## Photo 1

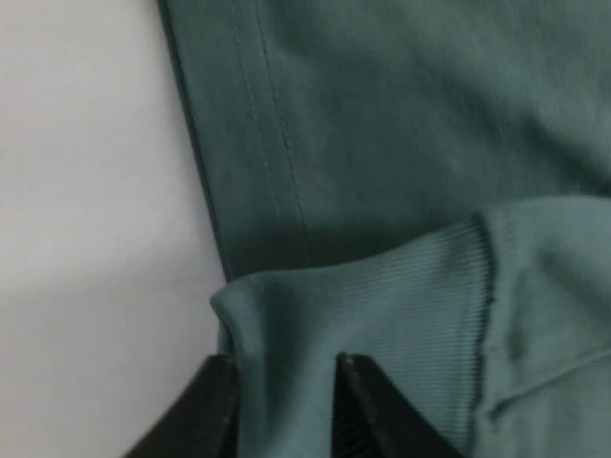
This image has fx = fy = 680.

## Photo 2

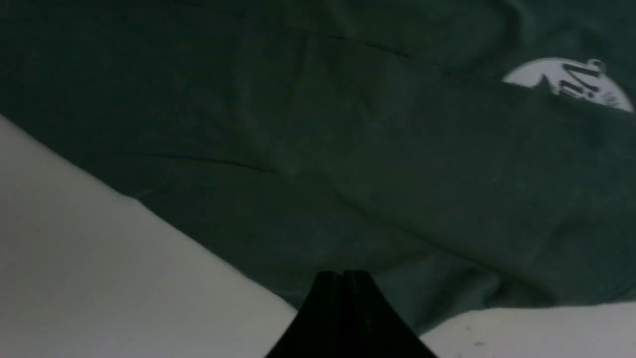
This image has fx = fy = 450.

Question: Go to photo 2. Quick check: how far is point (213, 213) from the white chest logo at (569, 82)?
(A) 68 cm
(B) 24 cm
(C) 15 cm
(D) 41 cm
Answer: (B)

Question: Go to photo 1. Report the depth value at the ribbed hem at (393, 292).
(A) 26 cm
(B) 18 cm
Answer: (B)

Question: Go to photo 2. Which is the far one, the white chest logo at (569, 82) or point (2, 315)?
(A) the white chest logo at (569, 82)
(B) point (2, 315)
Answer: (B)

